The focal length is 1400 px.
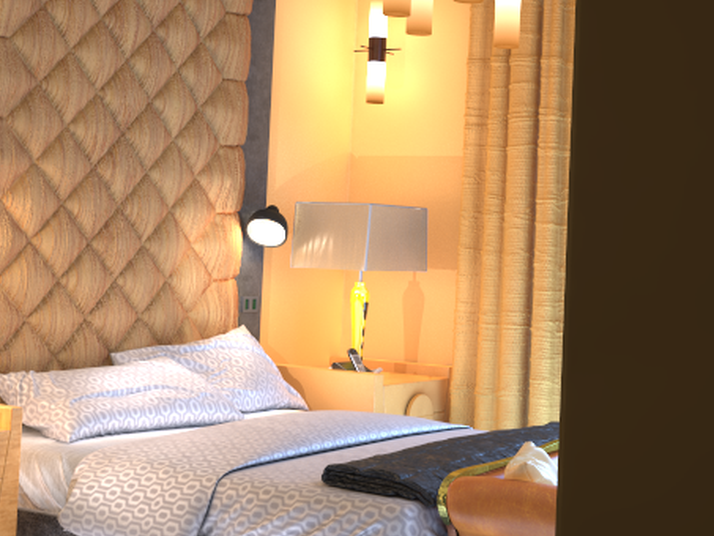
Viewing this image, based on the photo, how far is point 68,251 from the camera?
5451mm

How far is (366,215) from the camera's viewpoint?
615 centimetres

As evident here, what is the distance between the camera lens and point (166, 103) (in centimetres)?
585

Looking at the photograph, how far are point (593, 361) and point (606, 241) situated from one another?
0.09 meters

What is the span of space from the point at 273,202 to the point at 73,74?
142 centimetres

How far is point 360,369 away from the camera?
6.27 m

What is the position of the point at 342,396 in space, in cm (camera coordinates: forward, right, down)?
(620, -6, 56)

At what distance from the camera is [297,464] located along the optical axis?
14.8 feet

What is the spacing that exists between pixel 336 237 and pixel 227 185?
528 millimetres

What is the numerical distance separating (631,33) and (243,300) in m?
5.42

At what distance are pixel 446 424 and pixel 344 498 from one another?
4.79 feet

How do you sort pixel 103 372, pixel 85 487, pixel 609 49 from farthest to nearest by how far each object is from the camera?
1. pixel 103 372
2. pixel 85 487
3. pixel 609 49

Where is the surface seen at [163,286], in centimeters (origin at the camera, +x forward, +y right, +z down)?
(592, -80, 7)

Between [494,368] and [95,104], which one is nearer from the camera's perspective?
[95,104]

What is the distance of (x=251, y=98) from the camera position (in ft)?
20.8

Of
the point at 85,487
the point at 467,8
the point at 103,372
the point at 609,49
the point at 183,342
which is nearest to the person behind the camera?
the point at 609,49

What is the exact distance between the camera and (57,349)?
17.9 ft

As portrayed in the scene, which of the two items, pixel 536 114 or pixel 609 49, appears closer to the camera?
pixel 609 49

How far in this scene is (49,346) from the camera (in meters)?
5.43

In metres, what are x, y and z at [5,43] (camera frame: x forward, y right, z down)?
(5.17, -1.27, -0.82)

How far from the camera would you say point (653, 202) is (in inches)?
38.2

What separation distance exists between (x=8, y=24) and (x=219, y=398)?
5.21 feet
